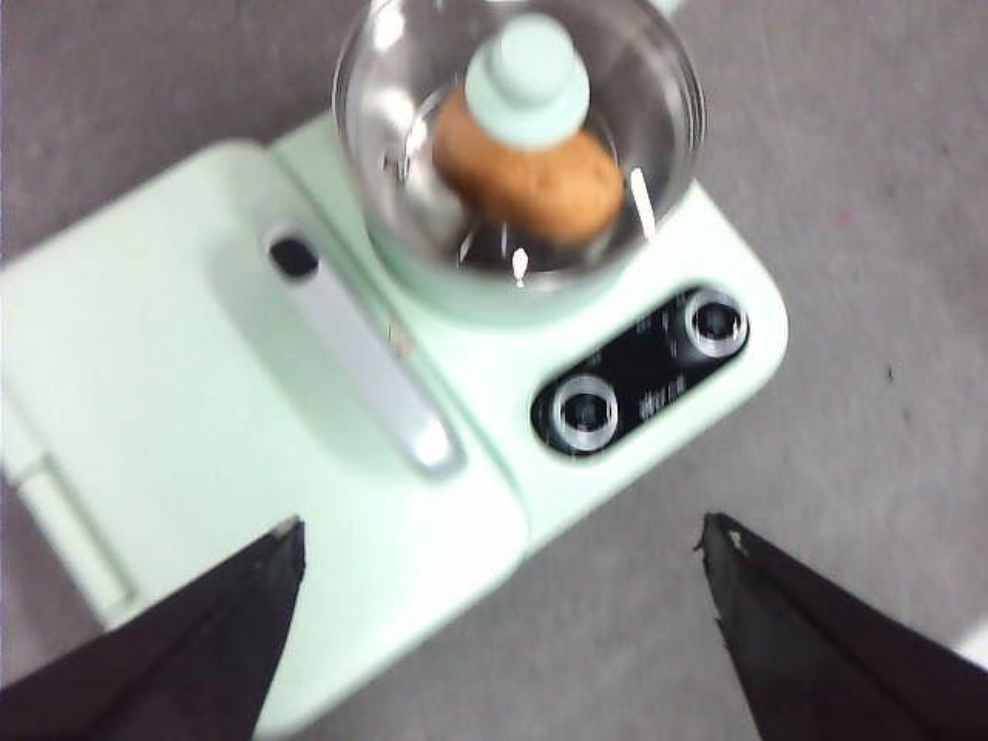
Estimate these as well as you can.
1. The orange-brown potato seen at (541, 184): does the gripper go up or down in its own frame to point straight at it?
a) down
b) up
b)
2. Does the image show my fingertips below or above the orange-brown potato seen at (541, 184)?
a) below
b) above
a)
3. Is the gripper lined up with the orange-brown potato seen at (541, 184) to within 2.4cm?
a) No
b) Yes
a)
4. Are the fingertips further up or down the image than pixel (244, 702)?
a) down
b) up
b)
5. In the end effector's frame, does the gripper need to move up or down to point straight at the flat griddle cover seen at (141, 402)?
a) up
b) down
b)
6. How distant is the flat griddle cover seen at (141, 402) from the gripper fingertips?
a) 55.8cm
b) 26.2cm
b)
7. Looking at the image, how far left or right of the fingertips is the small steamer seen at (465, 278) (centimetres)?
1.8cm to the left.
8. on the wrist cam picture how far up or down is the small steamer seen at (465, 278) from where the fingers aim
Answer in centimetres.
0.5cm up.
